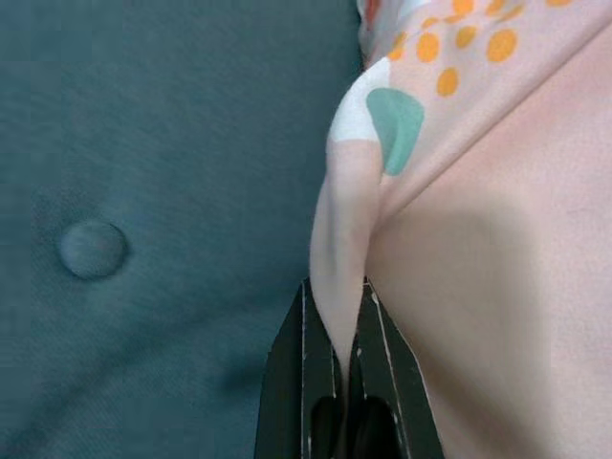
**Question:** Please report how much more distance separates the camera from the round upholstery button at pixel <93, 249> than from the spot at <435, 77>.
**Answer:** The depth gap between the spot at <435, 77> and the farther round upholstery button at pixel <93, 249> is 3.3 cm.

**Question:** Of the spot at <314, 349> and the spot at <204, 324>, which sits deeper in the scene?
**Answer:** Comparing how far the spot at <314, 349> and the spot at <204, 324> are from the camera, the farther is the spot at <204, 324>.

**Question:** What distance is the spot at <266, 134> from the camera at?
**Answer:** The depth of the spot at <266, 134> is 18.3 cm.

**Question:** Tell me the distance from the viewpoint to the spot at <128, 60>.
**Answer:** The spot at <128, 60> lies at roughly 15.3 cm from the camera.

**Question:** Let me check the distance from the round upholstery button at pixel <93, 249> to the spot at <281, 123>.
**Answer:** The distance from the round upholstery button at pixel <93, 249> to the spot at <281, 123> is 10.1 cm.

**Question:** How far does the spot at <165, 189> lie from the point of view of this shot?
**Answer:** Seen from the camera, the spot at <165, 189> lies at a depth of 15.3 cm.

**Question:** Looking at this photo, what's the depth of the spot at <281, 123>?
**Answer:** The spot at <281, 123> has a depth from the camera of 18.9 cm.

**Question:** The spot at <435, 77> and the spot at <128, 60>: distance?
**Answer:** In the real scene, the spot at <435, 77> and the spot at <128, 60> are separated by 11.9 cm, point to point.

